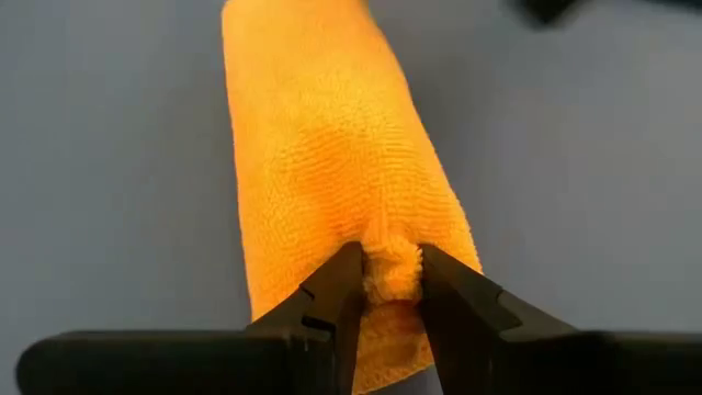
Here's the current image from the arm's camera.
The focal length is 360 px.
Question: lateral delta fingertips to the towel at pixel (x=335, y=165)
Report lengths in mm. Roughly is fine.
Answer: 16 left

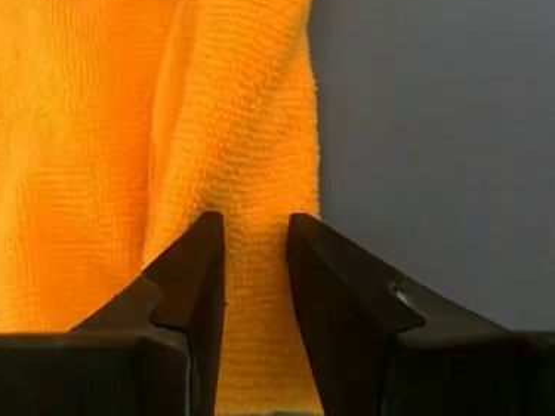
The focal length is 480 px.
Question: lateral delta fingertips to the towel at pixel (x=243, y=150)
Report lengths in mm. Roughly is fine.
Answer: 2 left

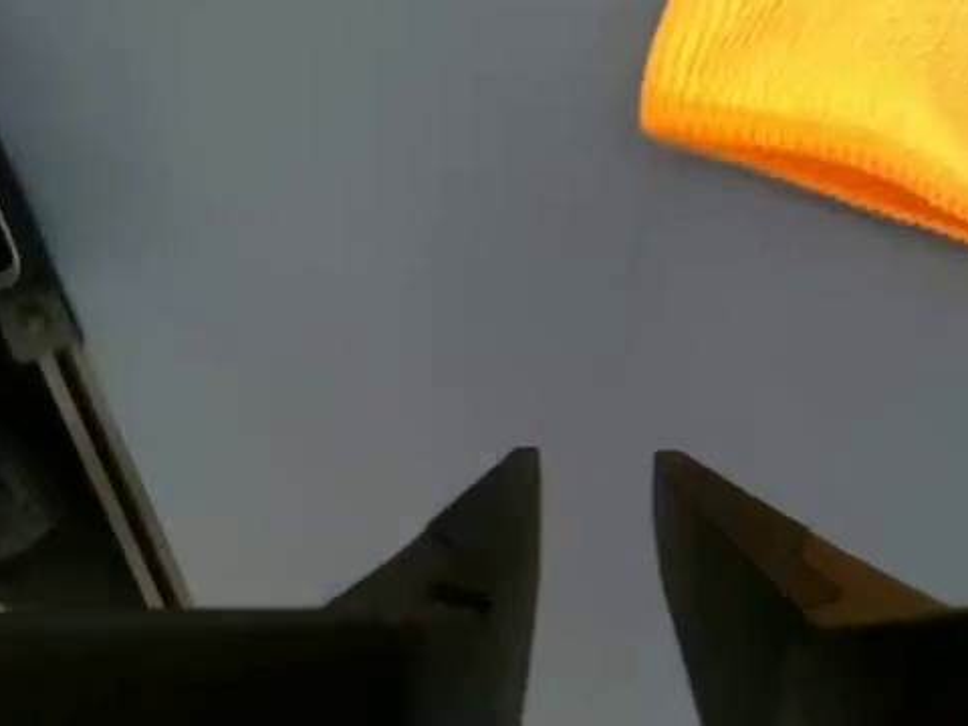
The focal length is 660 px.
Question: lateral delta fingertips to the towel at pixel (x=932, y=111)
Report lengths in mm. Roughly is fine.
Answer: 67 right

